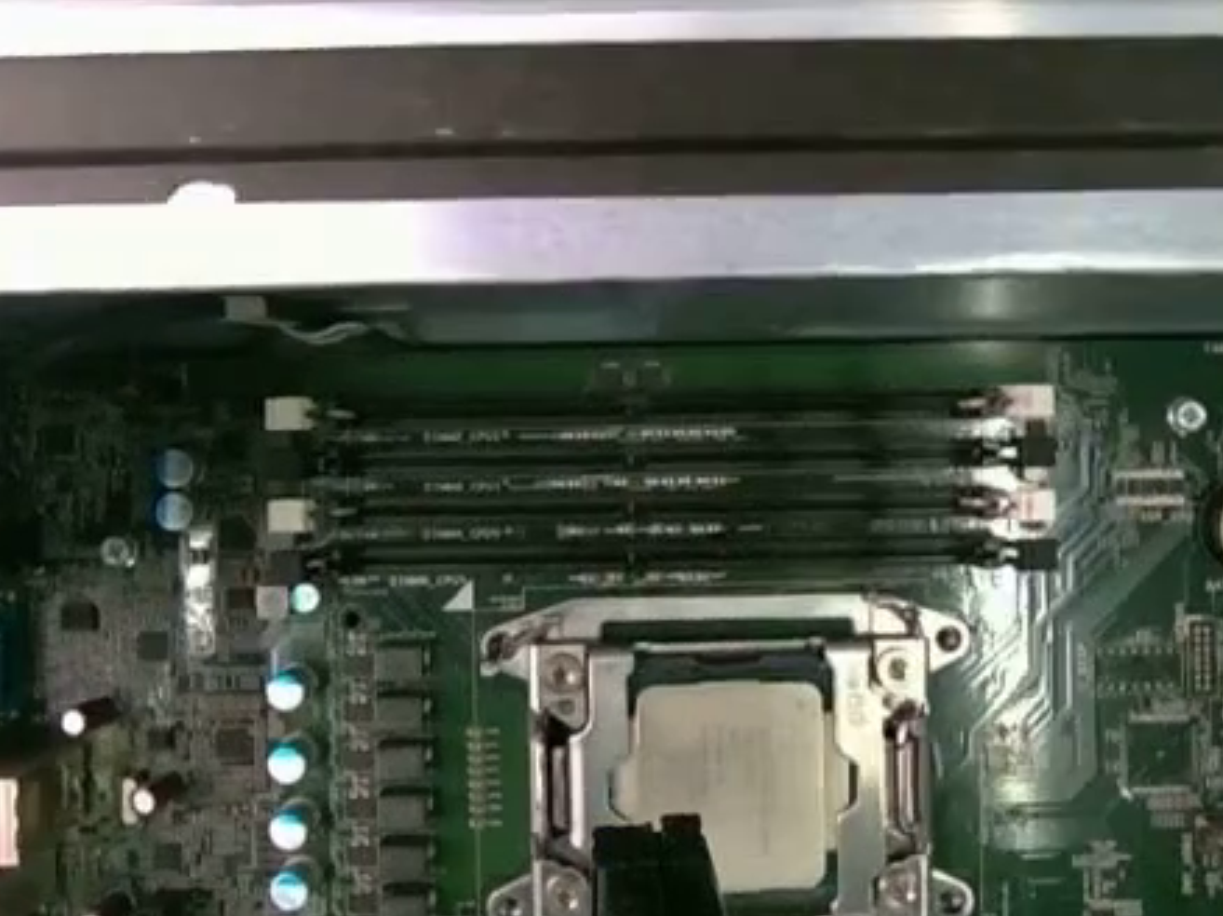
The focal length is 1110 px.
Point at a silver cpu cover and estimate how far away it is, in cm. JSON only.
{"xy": [769, 716], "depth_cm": 22.6}
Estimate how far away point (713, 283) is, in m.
0.090
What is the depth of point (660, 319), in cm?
21.3
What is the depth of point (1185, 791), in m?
0.234
